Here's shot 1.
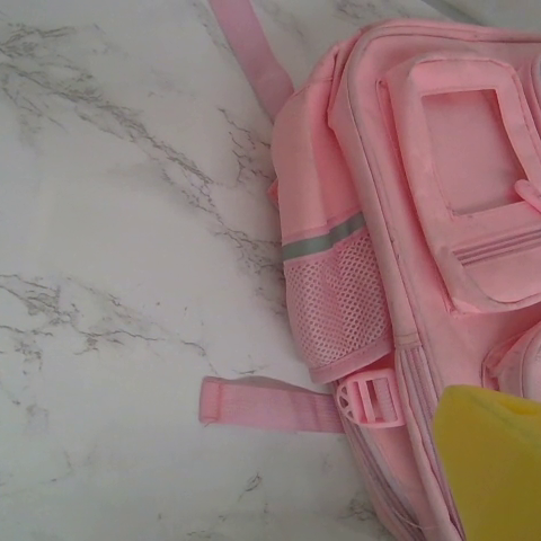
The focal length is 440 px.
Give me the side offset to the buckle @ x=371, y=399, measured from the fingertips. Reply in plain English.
With respect to the gripper tips, the lateral displacement of the buckle @ x=371, y=399 is 9.4 centimeters right.

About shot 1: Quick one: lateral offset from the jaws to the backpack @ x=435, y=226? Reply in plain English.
The lateral offset of the backpack @ x=435, y=226 from the gripper fingertips is 11.9 centimeters right.

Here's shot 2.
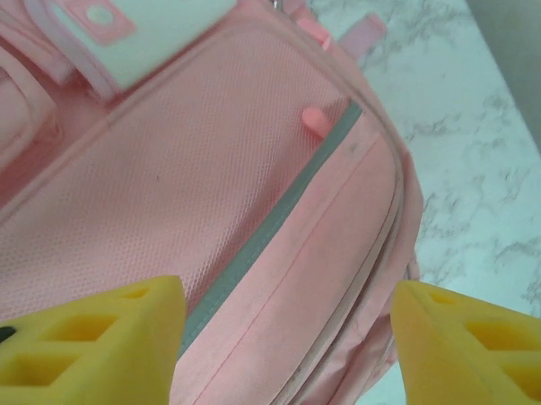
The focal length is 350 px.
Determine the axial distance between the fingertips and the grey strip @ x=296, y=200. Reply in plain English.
The approach depth from the fingertips to the grey strip @ x=296, y=200 is about 10.6 centimeters.

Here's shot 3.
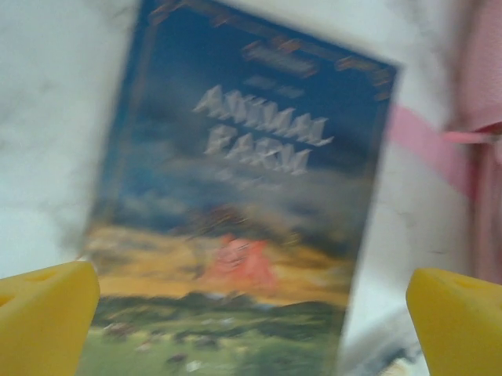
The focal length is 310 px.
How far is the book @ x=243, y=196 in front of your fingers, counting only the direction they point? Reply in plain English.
To be level with the book @ x=243, y=196, the gripper must still advance 8.8 centimeters.

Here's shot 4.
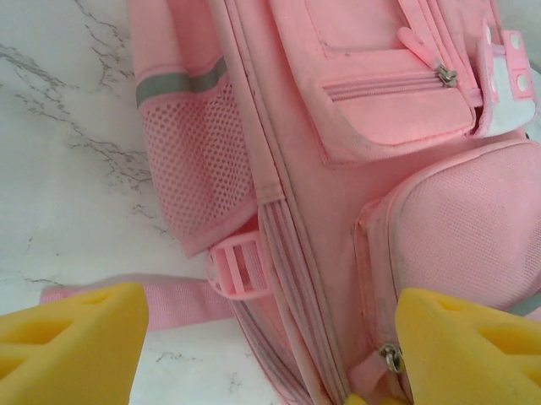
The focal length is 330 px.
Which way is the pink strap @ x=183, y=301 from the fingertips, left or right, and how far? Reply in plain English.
The lateral move that lines the hand up with the pink strap @ x=183, y=301 is 5.5 centimeters left.

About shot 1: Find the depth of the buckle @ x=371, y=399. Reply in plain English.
Relative to the camera, the buckle @ x=371, y=399 sits at a depth of 26.1 centimeters.

